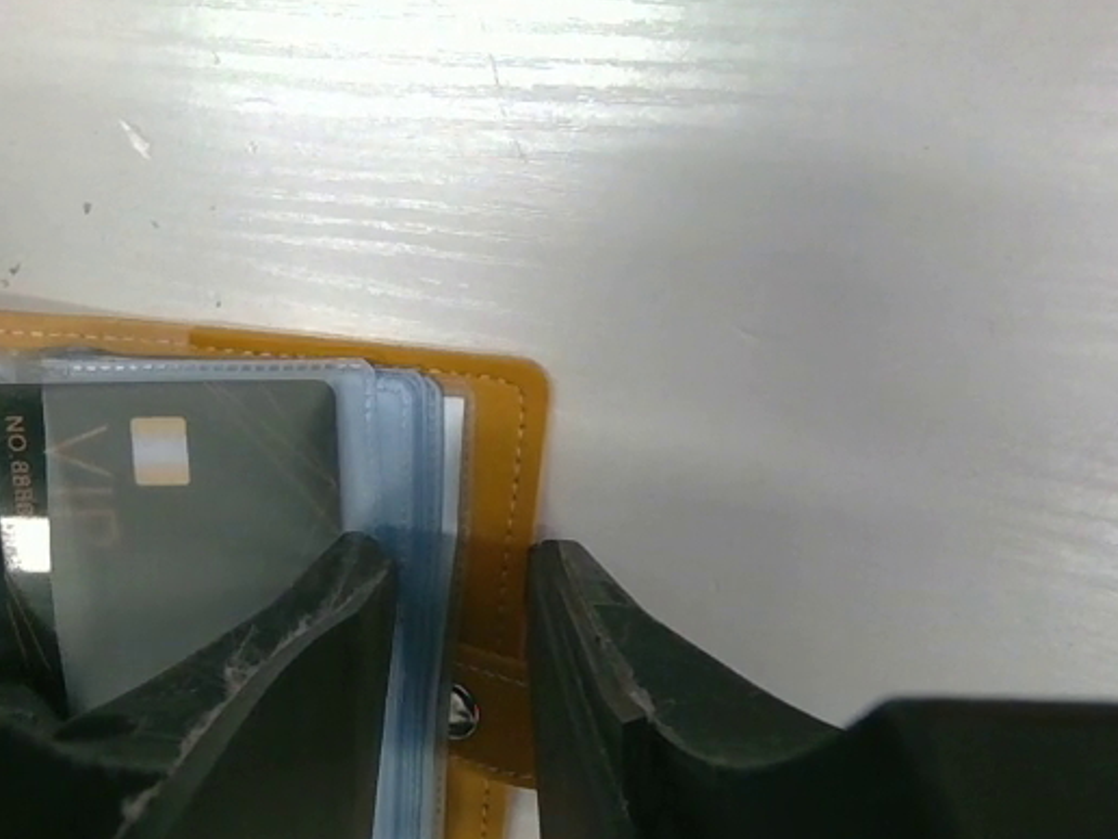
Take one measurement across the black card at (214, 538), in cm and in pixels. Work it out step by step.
True span ≈ 5.4 cm
Edge pixels: (6, 548), (337, 533)
Span in the image = √((337 - 6)² + (548 - 533)²) = 331 px
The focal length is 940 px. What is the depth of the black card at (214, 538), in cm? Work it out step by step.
Depth = focal length · true span / span in the image = 940 · 5.4 / 331 = 15.3 cm
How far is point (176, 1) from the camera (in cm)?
13.9
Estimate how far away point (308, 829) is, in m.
0.073
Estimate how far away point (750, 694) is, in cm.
8.4
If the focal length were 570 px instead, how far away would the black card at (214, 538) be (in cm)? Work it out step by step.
Depth = focal length · true span / span in the image = 570 · 5.4 / 331 = 9.3 cm
